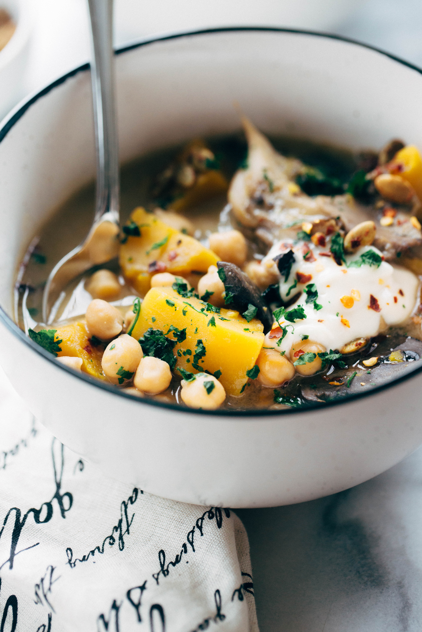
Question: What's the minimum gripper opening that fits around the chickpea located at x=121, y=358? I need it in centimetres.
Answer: 1.2

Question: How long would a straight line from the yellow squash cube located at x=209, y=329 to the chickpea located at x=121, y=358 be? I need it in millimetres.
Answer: 23

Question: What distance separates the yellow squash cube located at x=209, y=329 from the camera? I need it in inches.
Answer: 8.5

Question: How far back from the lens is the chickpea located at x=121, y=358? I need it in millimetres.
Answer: 214

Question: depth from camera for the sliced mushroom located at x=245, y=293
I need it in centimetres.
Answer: 22.4

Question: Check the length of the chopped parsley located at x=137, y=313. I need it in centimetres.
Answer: 1.0

